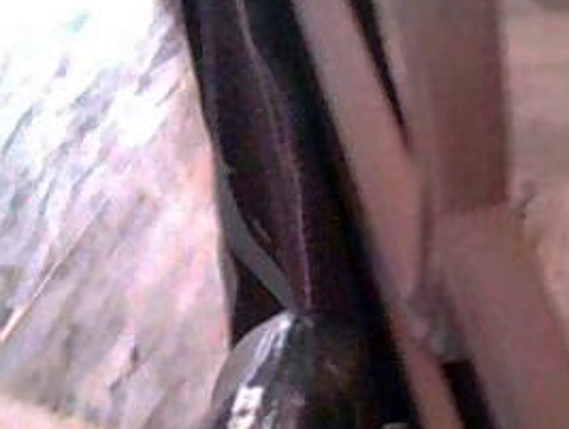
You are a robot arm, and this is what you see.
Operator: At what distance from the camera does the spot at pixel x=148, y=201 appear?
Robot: Seen from the camera, the spot at pixel x=148, y=201 lies at a depth of 1060 mm.
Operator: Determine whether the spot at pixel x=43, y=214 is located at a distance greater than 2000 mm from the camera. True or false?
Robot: false
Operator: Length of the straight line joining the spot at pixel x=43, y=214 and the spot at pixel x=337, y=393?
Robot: The direct distance between the spot at pixel x=43, y=214 and the spot at pixel x=337, y=393 works out to 1032 mm.
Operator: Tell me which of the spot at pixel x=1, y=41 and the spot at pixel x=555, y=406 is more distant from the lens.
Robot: Depth comparison of the spot at pixel x=1, y=41 and the spot at pixel x=555, y=406: the farther is the spot at pixel x=1, y=41.
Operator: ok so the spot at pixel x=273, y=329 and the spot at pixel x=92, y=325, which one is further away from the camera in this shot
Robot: Between the spot at pixel x=273, y=329 and the spot at pixel x=92, y=325, the one lying at greater depth is the spot at pixel x=92, y=325.
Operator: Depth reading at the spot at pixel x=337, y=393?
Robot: The estimated depth of the spot at pixel x=337, y=393 from the camera is 77 mm.
